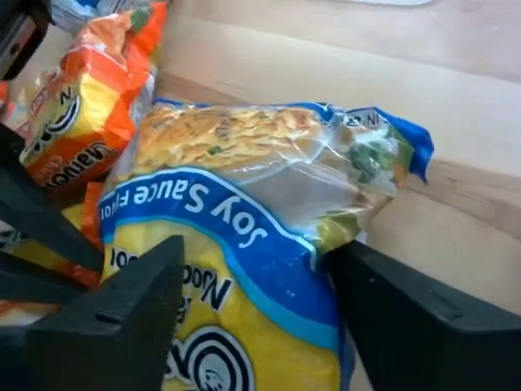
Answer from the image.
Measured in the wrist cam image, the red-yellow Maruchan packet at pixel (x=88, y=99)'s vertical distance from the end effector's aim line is 0.040m up.
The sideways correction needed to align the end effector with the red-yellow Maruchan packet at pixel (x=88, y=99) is 0.076m left.
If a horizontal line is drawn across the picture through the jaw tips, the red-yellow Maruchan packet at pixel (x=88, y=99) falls above it.
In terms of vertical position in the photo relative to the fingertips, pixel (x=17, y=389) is further down.
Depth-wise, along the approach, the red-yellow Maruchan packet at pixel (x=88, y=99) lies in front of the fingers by 0.070m.
